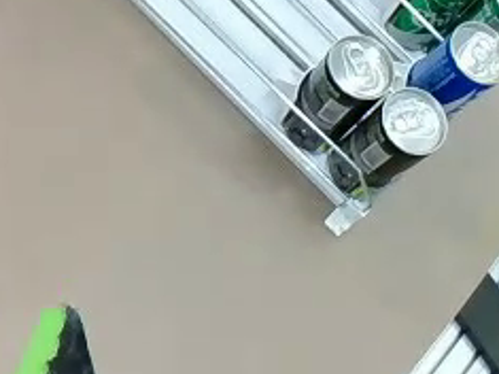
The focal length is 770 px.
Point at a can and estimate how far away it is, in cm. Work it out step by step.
Position in the image: (355, 75)
Edges: (312, 68), (360, 116)
Apparent size = sqrt((360 - 312)**2 + (116 - 68)**2) = 68 px
Actual size ~ 4.9 cm
Depth = focal length * actual size / apparent size = 770 * 4.9 / 68 = 55.5 cm
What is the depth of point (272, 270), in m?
0.60
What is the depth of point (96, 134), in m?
0.60
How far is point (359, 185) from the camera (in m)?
0.60
